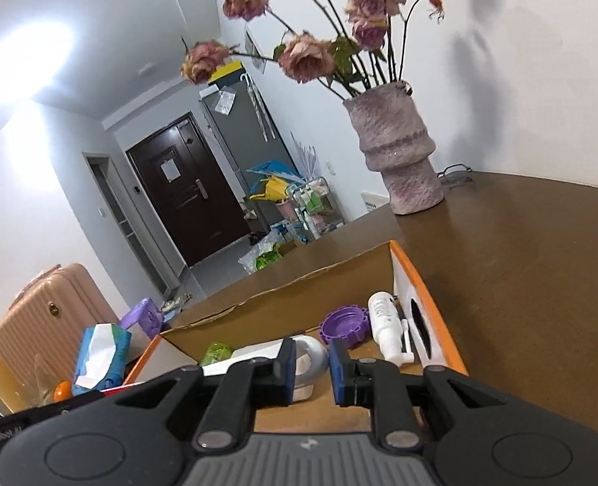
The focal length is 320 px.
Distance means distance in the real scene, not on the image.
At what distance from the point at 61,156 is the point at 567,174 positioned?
3486mm

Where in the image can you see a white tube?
(384, 324)

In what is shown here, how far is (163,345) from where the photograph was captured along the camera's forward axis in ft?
1.25

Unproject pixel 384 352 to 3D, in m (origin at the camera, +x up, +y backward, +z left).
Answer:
(-0.093, -0.254, -0.073)

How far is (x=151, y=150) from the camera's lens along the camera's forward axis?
4.27m

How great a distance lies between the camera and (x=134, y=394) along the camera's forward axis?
0.07m

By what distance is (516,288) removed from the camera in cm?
25.9

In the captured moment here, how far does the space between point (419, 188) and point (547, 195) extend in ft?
0.76

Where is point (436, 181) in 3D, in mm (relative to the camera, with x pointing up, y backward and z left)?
(119, -548, -253)

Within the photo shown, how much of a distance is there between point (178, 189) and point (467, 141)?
14.679 feet

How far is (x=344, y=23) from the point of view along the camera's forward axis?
829 millimetres

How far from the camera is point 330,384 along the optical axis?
26.9 cm

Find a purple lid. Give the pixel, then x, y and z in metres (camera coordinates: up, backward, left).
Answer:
(346, 324), at (-0.082, -0.312, -0.048)

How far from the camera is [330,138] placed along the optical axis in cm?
163.5

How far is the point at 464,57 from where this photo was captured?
1.559 feet

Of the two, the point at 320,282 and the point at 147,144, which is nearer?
the point at 320,282

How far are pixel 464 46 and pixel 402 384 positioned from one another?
2.060ft

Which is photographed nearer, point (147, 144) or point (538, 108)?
point (538, 108)

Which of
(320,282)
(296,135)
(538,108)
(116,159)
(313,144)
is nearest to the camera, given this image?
(320,282)
